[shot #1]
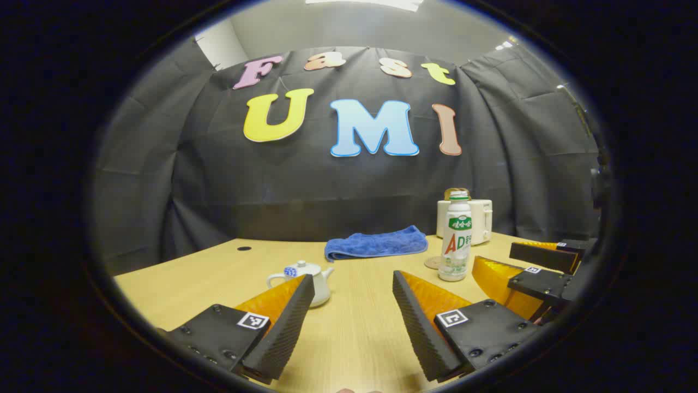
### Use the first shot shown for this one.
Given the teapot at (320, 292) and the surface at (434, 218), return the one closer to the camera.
teapot at (320, 292)

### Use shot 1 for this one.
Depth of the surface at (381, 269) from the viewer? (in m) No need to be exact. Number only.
0.42

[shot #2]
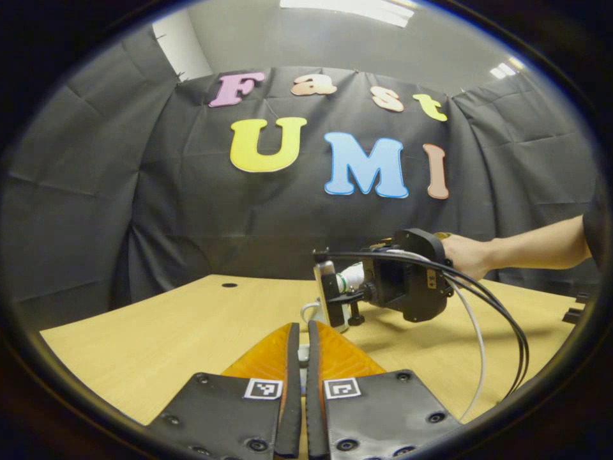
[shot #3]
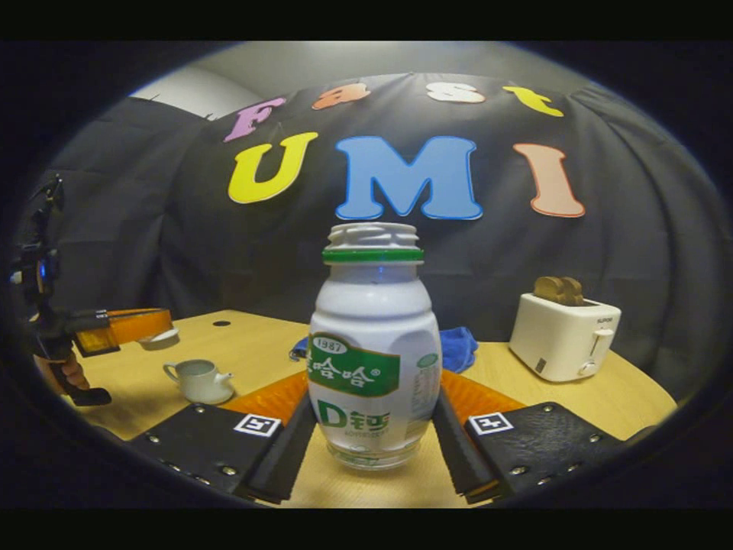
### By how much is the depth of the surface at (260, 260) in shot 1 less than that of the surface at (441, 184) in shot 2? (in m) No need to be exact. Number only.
0.37

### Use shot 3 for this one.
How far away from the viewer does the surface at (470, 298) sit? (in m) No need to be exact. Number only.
0.51

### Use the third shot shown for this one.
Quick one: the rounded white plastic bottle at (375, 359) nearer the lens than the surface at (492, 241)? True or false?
True.

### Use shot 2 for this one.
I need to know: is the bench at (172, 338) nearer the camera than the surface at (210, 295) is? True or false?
True.

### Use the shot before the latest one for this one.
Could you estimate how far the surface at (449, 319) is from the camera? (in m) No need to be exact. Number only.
0.35

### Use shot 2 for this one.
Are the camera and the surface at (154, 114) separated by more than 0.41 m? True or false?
True.

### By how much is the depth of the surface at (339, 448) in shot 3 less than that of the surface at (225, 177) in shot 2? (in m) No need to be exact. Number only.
0.71

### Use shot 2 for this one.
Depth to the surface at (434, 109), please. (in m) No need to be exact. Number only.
0.88

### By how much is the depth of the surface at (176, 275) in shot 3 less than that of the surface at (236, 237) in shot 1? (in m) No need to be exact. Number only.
0.10

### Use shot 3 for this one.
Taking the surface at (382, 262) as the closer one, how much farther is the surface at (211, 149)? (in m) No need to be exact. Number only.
0.48

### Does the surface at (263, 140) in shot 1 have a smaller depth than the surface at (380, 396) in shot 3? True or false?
False.

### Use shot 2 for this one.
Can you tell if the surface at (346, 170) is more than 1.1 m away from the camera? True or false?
False.

